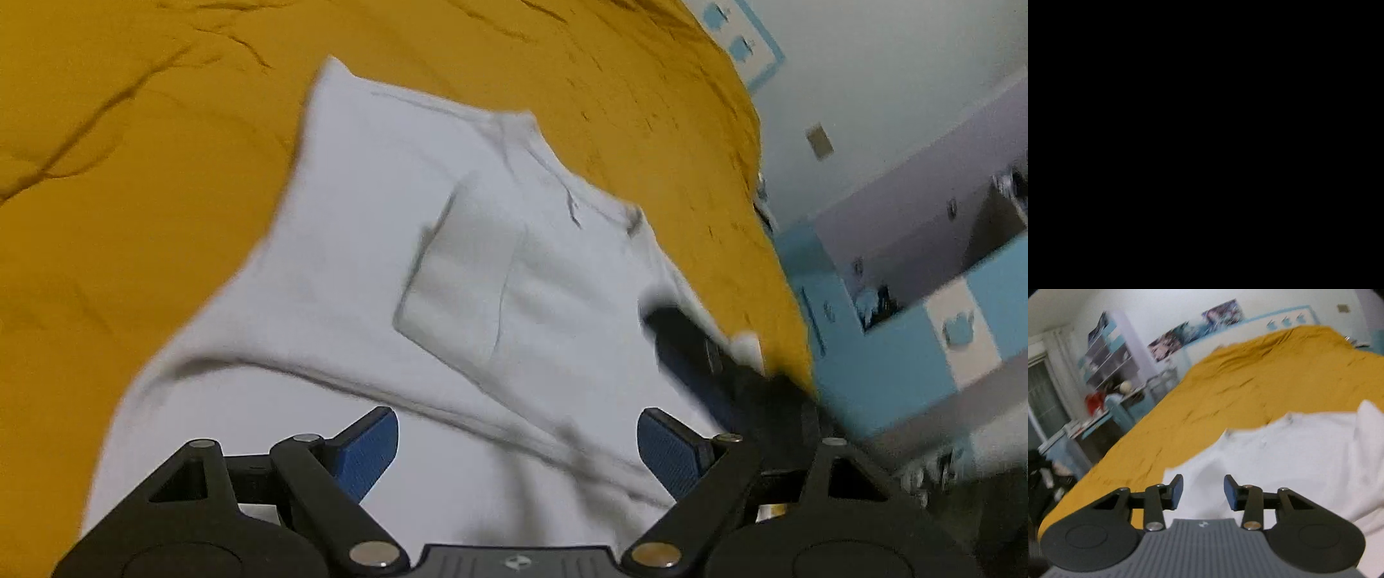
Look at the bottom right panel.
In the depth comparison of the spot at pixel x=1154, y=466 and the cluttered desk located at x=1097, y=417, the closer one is the spot at pixel x=1154, y=466.
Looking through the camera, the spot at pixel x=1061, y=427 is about 208 cm away.
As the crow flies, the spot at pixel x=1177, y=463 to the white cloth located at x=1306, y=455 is 32 cm.
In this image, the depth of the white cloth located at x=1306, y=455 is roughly 26 cm.
